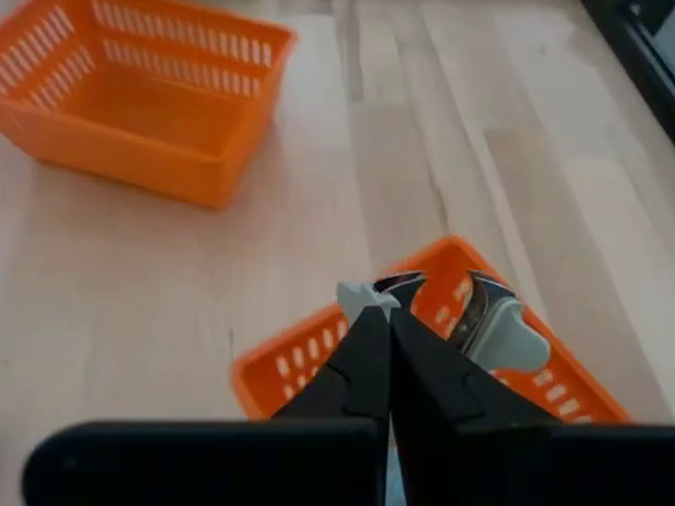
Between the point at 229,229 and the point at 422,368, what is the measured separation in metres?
0.20

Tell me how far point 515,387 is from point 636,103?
0.930 ft

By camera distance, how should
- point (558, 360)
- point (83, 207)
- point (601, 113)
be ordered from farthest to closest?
point (601, 113)
point (83, 207)
point (558, 360)

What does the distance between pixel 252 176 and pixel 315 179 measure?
1.53 inches

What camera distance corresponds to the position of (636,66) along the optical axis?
1.211 ft

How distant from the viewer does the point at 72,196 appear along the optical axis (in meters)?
0.26

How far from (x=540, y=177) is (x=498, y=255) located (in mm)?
76

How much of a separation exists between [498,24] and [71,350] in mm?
407

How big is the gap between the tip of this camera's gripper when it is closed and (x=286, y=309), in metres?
0.14

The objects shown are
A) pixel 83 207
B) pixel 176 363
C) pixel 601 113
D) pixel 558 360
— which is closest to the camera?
pixel 558 360

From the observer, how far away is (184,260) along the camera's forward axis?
0.25m

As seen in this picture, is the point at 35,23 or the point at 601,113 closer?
the point at 35,23

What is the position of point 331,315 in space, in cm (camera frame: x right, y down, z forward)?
(-0.2, 2.4, 17.8)

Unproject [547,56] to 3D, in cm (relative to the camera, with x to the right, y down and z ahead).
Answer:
(17.7, -16.5, 37.9)

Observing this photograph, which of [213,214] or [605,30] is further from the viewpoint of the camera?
[605,30]

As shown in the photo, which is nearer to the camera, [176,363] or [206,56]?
[176,363]

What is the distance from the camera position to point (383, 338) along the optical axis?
0.282 ft

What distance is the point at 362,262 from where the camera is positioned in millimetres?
257

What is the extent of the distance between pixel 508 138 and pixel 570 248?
0.307ft

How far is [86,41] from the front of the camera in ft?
0.98

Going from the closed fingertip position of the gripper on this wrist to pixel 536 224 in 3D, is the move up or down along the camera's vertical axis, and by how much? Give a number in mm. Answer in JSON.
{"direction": "up", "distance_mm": 37}

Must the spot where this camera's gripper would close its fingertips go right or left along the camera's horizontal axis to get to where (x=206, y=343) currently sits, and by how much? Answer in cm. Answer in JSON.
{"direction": "left", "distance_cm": 7.7}

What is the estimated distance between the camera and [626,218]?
293mm

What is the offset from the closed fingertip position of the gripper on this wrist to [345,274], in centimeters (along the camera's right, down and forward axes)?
(-0.9, -0.7, 14.4)

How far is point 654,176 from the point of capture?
31.7cm

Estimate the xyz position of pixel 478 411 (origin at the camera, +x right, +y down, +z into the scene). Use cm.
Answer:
(1.9, 2.1, 6.0)

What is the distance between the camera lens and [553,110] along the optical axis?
34.3 cm
